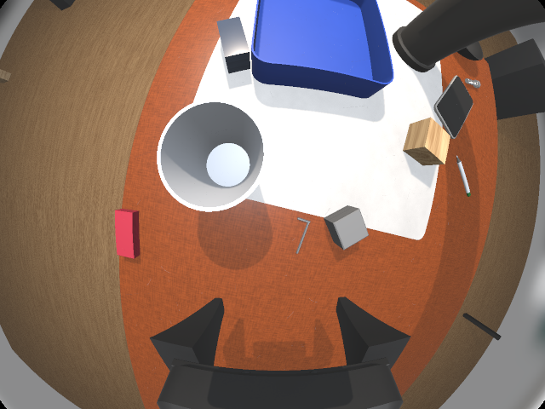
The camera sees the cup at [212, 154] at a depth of 231 mm.
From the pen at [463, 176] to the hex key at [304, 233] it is 319 mm.
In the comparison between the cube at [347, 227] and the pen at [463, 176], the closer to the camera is the cube.
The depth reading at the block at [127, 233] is 218 mm.
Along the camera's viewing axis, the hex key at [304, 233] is 251 mm out.
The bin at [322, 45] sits 226 mm from the camera.
